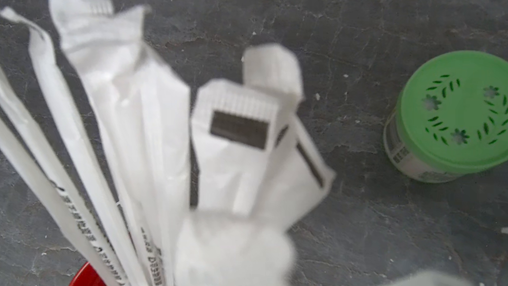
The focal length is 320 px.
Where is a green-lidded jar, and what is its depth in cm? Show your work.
Position in the image: (461, 121)
Edge pixels: (437, 56), (476, 172)
Span in pixels = √((476 − 437)² + (172 − 56)²) = 122 px
Physical span ≈ 6.8 cm
Distance from the camera = focal length × physical span / span in pixels = 320 × 6.8 / 122 = 17.8 cm
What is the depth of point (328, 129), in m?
0.25
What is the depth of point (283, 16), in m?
0.28
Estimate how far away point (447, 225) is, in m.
0.22
